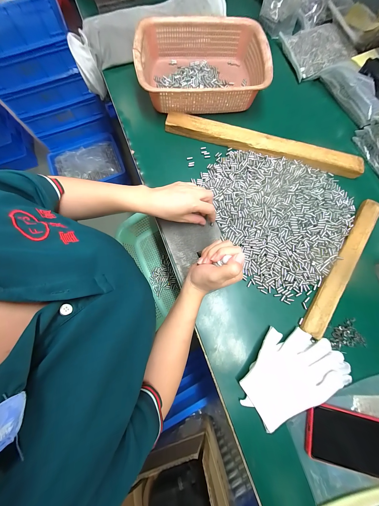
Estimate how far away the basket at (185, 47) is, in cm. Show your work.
Opposite edges: (134, 66), (273, 67)
Real size ~ 33.0 cm
Size in the image = sqrt((273 - 134)**2 + (67 - 66)**2) = 139 px
Focal length ~ 180 px
Distance = focal length * real size / size in the image = 180 * 33.0 / 139 = 42.7 cm
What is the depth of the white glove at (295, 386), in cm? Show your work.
Opposite edges: (241, 405), (329, 340)
Real size ~ 18.3 cm
Size in the image = sqrt((329 - 241)**2 + (405 - 340)**2) = 109 px
Distance = focal length * real size / size in the image = 180 * 18.3 / 109 = 30.2 cm
